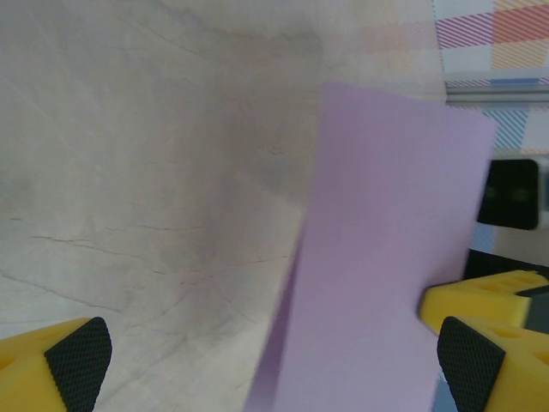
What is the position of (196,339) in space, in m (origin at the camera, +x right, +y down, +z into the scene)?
(-0.046, 0.082, 0.208)

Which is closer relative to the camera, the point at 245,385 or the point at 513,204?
the point at 513,204

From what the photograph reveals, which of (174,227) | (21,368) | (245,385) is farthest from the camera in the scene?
(245,385)

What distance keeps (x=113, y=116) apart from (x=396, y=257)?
136mm

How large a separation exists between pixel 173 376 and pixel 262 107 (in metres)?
0.18

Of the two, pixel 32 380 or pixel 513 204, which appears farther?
pixel 513 204

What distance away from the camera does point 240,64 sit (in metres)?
0.20

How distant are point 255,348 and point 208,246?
113 millimetres

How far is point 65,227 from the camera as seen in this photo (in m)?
0.13

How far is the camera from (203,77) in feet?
0.58

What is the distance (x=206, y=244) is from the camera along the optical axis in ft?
0.66

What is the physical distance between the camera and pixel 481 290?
0.14 meters

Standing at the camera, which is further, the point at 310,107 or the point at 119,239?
the point at 310,107

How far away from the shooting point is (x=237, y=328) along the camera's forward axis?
0.24 metres

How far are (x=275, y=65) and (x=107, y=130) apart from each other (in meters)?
0.13

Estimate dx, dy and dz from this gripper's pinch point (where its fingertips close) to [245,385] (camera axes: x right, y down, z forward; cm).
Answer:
(-2.0, 10.7, 17.3)

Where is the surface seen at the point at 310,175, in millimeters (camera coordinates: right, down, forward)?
(35, -27, 293)

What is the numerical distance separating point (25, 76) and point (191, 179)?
86 millimetres

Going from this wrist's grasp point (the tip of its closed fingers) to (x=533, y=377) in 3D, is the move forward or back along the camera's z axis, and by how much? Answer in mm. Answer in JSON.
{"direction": "back", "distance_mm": 32}

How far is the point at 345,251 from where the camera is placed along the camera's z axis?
138 mm

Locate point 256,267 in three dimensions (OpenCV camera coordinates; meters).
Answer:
(-0.009, 0.045, 0.251)

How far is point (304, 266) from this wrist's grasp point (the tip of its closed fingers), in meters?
0.04

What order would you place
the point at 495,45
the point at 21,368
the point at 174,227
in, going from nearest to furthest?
the point at 21,368, the point at 174,227, the point at 495,45

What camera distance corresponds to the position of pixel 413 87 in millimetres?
536

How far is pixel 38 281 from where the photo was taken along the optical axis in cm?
12.8

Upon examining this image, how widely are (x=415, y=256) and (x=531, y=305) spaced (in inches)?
1.84

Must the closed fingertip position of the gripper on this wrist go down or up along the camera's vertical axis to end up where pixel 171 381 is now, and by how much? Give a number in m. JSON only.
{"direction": "down", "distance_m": 0.067}
